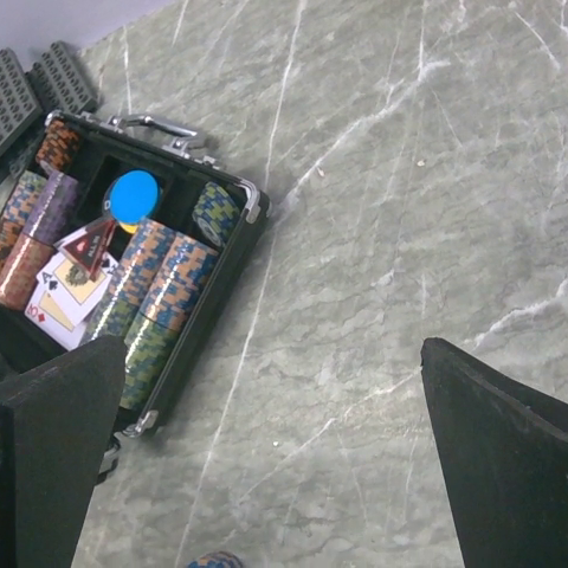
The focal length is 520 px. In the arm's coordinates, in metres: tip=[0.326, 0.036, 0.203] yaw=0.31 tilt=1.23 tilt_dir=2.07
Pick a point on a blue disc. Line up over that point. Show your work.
Blue disc: at (131, 198)
Going straight down, the gripper lands at: (438, 399)
Offset right in the picture ≈ -0.245 m
Offset up in the picture ≈ 0.182 m
Picture right, in the arm's axes = (cos(yaw), sin(yaw)) = (cos(0.31), sin(0.31)) = (0.952, 0.305)
Picture up, in the arm's axes = (-sin(yaw), cos(yaw)) = (-0.305, 0.952)
Move = offset right × picture right + offset up × picture up = -0.245 × (0.952, 0.305) + 0.182 × (-0.305, 0.952) = (-0.289, 0.099) m
New position = tip + move = (0.326, 0.036) + (-0.289, 0.099) = (0.037, 0.135) m
Distance to move = √((-0.289)² + 0.099²) = 0.305 m
Already lined up (within 0.02 m)? 0.305 ≥ 0.02, so no
